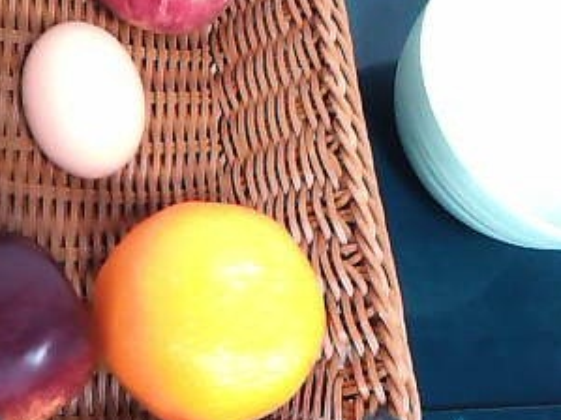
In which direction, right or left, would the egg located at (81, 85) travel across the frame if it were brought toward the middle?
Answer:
right
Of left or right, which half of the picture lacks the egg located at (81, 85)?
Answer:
right
